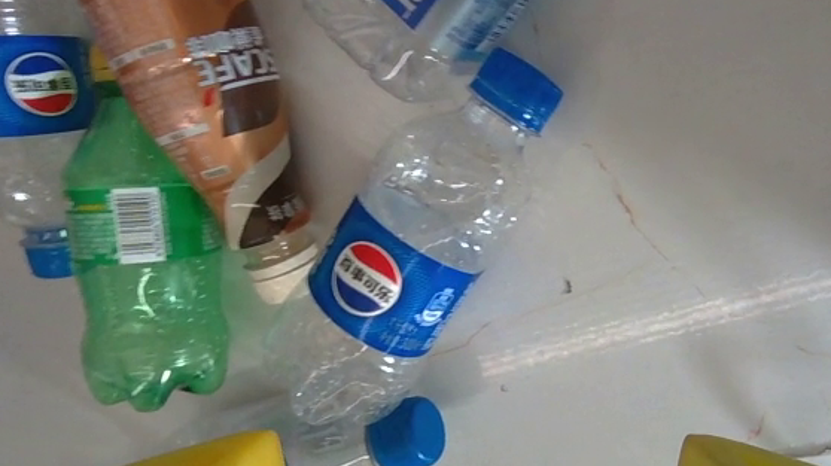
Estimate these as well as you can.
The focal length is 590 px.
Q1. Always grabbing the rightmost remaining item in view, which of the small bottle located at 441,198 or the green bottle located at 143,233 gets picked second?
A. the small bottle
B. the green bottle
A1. B

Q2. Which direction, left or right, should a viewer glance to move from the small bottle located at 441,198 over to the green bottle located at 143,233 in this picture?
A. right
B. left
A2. B

